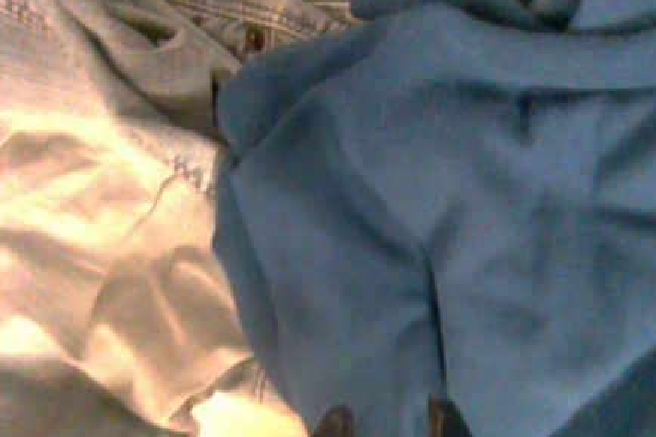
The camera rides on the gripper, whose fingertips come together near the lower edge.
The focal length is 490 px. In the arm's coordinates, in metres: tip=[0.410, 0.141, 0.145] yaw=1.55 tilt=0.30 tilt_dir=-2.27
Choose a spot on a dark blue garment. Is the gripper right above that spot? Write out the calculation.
Dark blue garment: at (517, 200)
Spot straight below the gripper: (434, 279)
Gap right in the image: about 0.030 m
Gap up in the image: about 0.031 m
Image right, in the arm's axes = (cos(yaw), sin(yaw)) = (cos(1.55), sin(1.55)) = (0.021, 1.000)
Image up, in the arm's axes = (-sin(yaw), cos(yaw)) = (-1.000, 0.021)
Move = gap right * image right + gap up * image up = 0.030 * (0.021, 1.000) + 0.031 * (-1.000, 0.021) = (-0.030, 0.031) m
Target = tip + move = (0.410, 0.141) + (-0.030, 0.031) = (0.380, 0.172) m
Length of the move = sqrt((-0.030)^2 + 0.031^2) = 0.043 m
Lined up (within 0.02 m)? 0.043 >= 0.02, so no
